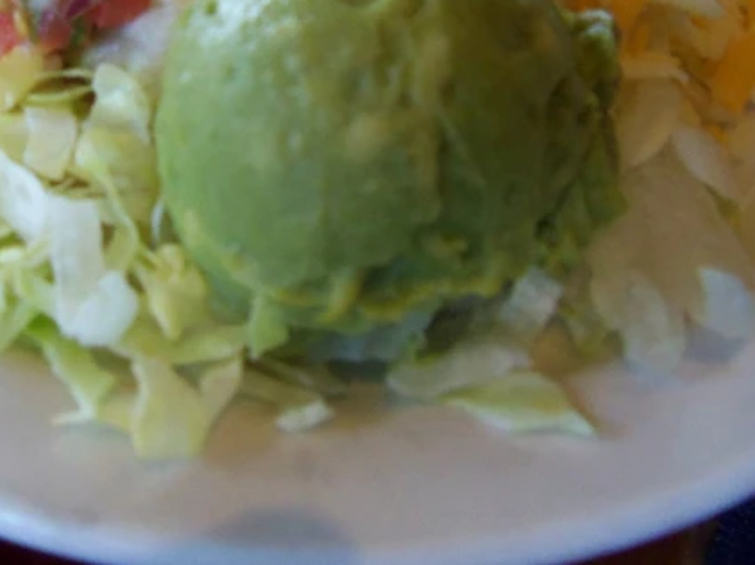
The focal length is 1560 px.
Estimate the real-world distance between the scoop of guacamole at (383, 129) and the shredded lettuce at (142, 306). Use mm. Answer: approx. 44 millimeters
distance from camera to the shredded lettuce at (142, 306) in mm? Answer: approx. 214 millimeters
